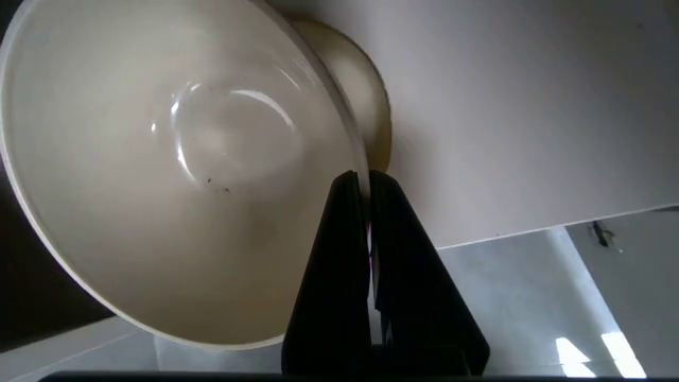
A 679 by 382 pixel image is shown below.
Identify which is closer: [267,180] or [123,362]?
[267,180]

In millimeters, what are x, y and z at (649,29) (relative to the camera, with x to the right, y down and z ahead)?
(153, -78, 170)

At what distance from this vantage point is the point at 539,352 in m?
0.515

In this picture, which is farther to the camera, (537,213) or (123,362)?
(123,362)

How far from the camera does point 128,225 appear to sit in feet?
0.549

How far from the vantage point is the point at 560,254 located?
513mm

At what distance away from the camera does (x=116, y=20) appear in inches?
5.40

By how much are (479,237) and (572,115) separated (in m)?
0.079

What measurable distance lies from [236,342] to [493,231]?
14.1 cm

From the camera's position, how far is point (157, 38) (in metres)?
0.150

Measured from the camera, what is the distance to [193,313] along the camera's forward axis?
15.6cm

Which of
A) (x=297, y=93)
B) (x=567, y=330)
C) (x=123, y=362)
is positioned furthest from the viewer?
(x=123, y=362)

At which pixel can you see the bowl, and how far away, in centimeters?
[202,159], 18.5 centimeters

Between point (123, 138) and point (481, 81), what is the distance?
189 mm

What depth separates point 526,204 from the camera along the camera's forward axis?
18.4 cm

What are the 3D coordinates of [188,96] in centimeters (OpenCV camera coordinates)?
(-7.6, -4.7, 17.5)

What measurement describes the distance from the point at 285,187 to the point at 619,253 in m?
0.310

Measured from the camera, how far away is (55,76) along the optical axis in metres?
0.135
